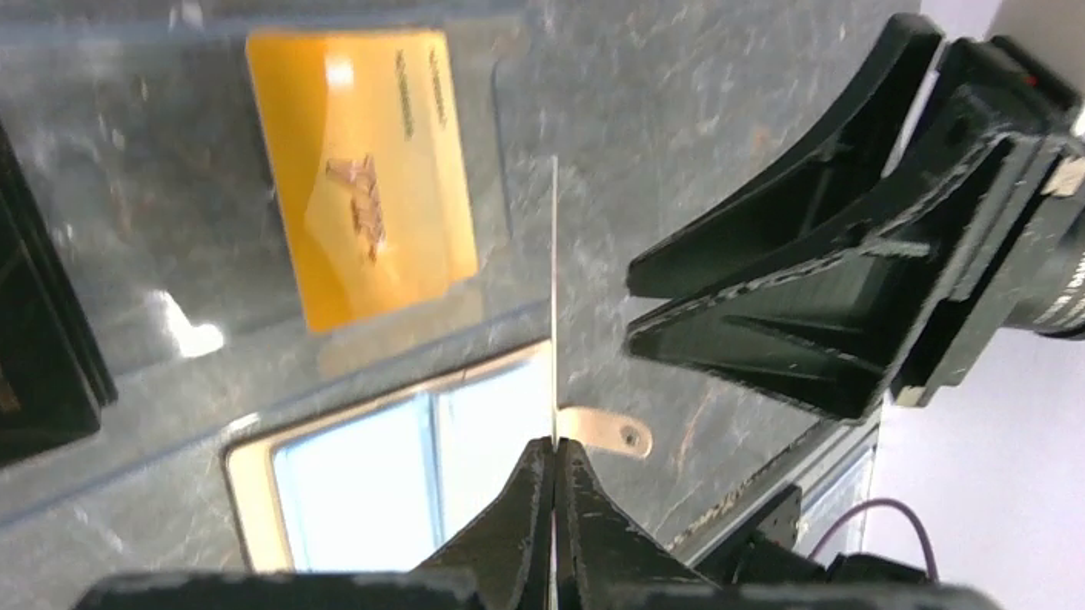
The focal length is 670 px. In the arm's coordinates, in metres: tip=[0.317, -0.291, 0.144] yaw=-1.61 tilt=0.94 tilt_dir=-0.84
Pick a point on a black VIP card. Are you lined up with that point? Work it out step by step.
Black VIP card: pixel (8, 384)
Going straight down, the gripper lands at: (298, 349)
Gap right in the image ~ -0.085 m
Gap up in the image ~ 0.015 m (as if seen from straight overhead; perspective puts the point's pixel below the landing spot)
Image right, in the arm's axes = (cos(yaw), sin(yaw)) = (cos(-1.61), sin(-1.61)) = (-0.039, -0.999)
Image up, in the arm's axes = (-sin(yaw), cos(yaw)) = (0.999, -0.039)
Move = gap right * image right + gap up * image up = -0.085 * (-0.039, -0.999) + 0.015 * (0.999, -0.039) = (0.018, 0.084) m
Target = tip + move = (0.317, -0.291) + (0.018, 0.084) = (0.335, -0.207) m
Length of the move = sqrt(0.018**2 + 0.084**2) = 0.086 m
Lined up (within 0.02 m)? 0.086 >= 0.02, so no
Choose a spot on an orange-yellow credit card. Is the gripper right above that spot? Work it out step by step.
Orange-yellow credit card: pixel (351, 88)
Going straight down, the gripper lands at: (298, 349)
Gap right in the image ~ 0.009 m
Gap up in the image ~ 0.085 m
Image right, in the arm's axes = (cos(yaw), sin(yaw)) = (cos(-1.61), sin(-1.61)) = (-0.039, -0.999)
Image up, in the arm's axes = (-sin(yaw), cos(yaw)) = (0.999, -0.039)
Move = gap right * image right + gap up * image up = 0.009 * (-0.039, -0.999) + 0.085 * (0.999, -0.039) = (0.085, -0.012) m
Target = tip + move = (0.317, -0.291) + (0.085, -0.012) = (0.402, -0.303) m
Length of the move = sqrt(0.085**2 + (-0.012)**2) = 0.086 m
Lined up (within 0.02 m)? 0.086 >= 0.02, so no
